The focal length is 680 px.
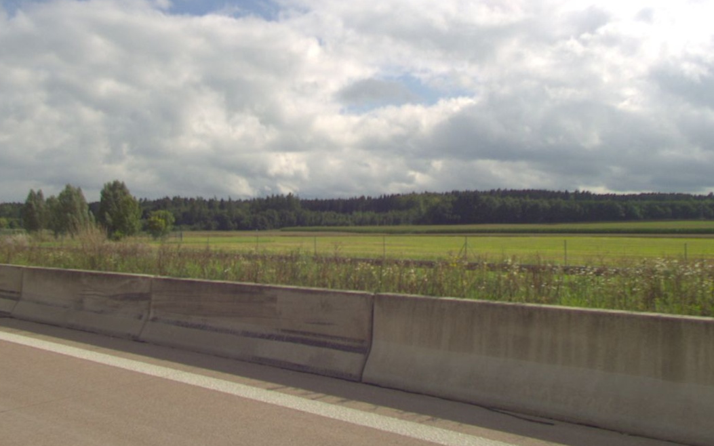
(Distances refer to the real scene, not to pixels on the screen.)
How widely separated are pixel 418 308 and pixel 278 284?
2056 mm

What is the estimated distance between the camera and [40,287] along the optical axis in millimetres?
10232

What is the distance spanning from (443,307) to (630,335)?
60.8 inches

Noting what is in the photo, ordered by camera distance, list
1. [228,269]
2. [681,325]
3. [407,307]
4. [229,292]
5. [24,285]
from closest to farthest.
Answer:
[681,325], [407,307], [229,292], [228,269], [24,285]

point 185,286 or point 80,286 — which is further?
point 80,286

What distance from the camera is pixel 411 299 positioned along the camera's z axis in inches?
246

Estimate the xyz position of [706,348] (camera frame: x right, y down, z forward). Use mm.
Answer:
(2350, 819, 4837)

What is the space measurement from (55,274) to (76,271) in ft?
1.69

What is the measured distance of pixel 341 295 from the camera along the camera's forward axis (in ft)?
22.0

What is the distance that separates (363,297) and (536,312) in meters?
1.70

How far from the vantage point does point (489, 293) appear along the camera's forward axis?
6.16 meters

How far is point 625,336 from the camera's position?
16.8ft

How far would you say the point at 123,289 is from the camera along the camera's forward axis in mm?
8894

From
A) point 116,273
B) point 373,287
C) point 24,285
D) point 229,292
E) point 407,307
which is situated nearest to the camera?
point 407,307

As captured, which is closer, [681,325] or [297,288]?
[681,325]

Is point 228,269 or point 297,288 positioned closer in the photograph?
point 297,288

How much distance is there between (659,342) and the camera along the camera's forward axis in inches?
195

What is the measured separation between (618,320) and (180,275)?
5.34 metres

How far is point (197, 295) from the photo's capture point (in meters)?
7.91

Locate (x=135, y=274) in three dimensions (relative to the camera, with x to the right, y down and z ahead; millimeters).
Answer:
(-3031, 691, 9020)

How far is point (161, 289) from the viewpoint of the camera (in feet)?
27.6

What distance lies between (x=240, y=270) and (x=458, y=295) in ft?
11.5

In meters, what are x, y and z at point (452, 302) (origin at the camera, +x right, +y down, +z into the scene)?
(0.82, 0.67, 6.01)
